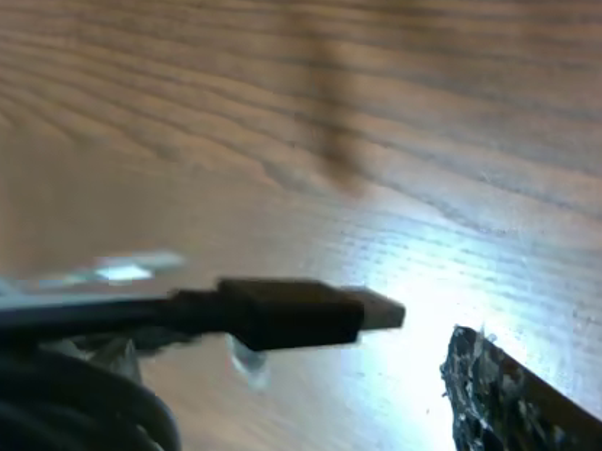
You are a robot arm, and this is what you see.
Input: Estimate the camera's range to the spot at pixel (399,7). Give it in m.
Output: about 0.188 m
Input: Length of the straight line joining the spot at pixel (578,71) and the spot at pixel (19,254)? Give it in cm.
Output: about 43.3 cm
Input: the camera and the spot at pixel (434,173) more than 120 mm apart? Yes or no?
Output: yes
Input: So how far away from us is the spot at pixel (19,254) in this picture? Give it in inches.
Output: about 16.2 in
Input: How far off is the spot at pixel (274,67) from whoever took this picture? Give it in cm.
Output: about 22.6 cm
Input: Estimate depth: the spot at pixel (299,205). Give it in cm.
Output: about 24.2 cm
